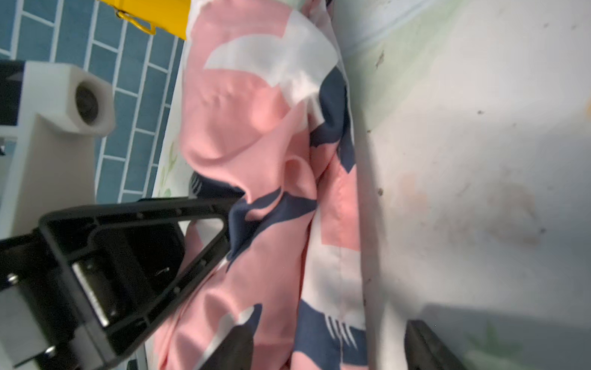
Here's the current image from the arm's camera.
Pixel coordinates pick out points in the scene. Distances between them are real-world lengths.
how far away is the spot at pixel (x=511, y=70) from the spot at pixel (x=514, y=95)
0.8 cm
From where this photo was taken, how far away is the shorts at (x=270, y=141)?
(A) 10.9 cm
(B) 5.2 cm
A
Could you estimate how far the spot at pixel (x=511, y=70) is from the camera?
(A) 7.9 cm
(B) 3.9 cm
A
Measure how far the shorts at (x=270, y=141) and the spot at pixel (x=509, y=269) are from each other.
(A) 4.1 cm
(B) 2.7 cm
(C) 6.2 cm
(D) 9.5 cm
D
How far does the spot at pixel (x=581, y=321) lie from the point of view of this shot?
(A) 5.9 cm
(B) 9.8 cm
A
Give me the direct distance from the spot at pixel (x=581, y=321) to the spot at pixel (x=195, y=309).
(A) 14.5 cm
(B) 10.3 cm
A
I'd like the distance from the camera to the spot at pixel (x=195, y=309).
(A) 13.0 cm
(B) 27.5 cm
A
